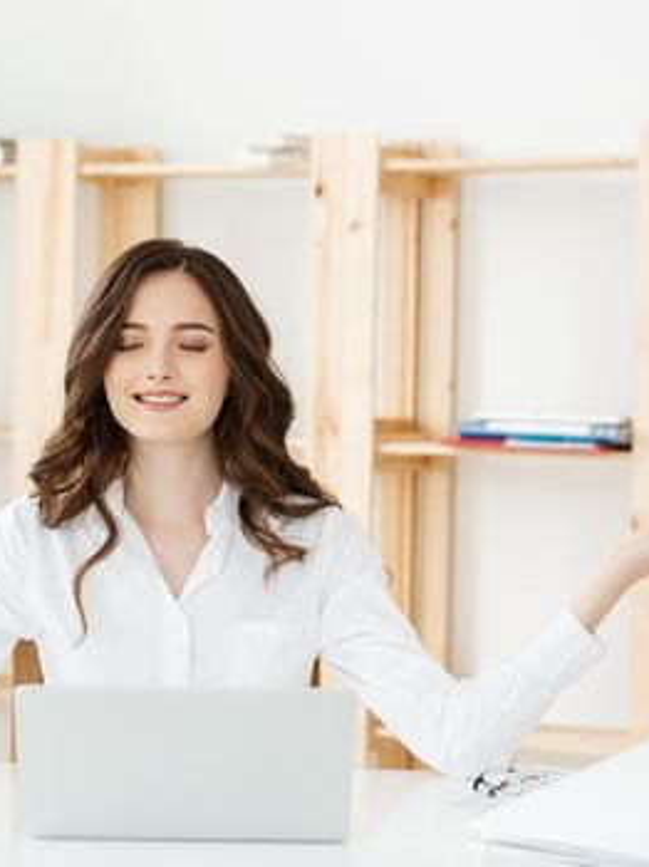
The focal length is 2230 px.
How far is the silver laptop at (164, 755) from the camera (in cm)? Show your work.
Endpoints: (16, 761), (354, 767)
True size ≈ 34.5 cm
Size in the image = √((354 − 16)² + (767 − 761)²) = 338 px
Distance from the camera = focal length × true size ÷ size in the image = 2230 × 34.5 ÷ 338 = 227.6 cm
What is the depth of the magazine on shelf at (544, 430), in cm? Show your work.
Endpoints: (455, 430), (632, 433)
True size ≈ 34.0 cm
Size in the image = √((632 − 455)² + (433 − 430)²) = 177 px
Distance from the camera = focal length × true size ÷ size in the image = 2230 × 34.0 ÷ 177 = 428.4 cm
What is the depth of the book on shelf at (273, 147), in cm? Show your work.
Endpoints: (238, 157), (308, 157)
True size ≈ 14.3 cm
Size in the image = 308 − 238 = 70 px
Distance from the camera = focal length × true size ÷ size in the image = 2230 × 14.3 ÷ 70 = 455.6 cm
